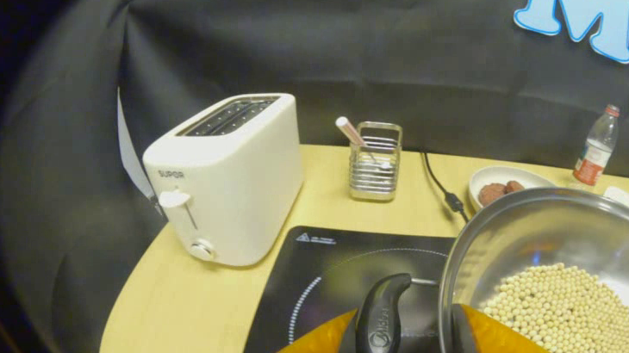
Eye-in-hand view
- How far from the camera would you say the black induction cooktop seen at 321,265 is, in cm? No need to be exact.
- The depth is 27 centimetres.
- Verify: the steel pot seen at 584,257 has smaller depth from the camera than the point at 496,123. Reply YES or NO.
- YES
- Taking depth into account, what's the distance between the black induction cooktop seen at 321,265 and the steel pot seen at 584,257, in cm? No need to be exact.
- Somewhere around 28 centimetres.
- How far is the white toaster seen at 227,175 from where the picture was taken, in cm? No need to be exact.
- Its depth is about 27 centimetres.
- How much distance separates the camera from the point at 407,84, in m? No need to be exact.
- About 0.52 metres.
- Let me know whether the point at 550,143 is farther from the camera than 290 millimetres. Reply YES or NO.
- YES
